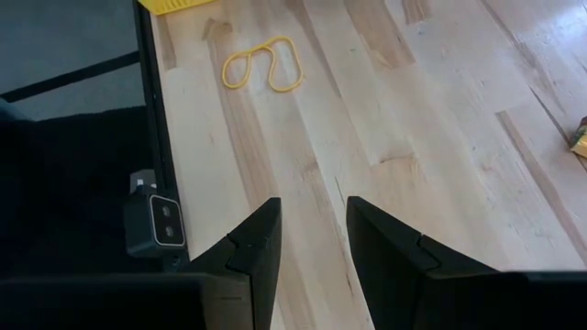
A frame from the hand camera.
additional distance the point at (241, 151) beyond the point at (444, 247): 23.6 cm.
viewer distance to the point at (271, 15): 35.5 cm.
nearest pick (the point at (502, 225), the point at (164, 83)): The point at (502, 225).
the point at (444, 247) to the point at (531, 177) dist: 26.5 cm.
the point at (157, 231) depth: 23.7 cm.
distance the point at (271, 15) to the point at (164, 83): 15.0 cm.
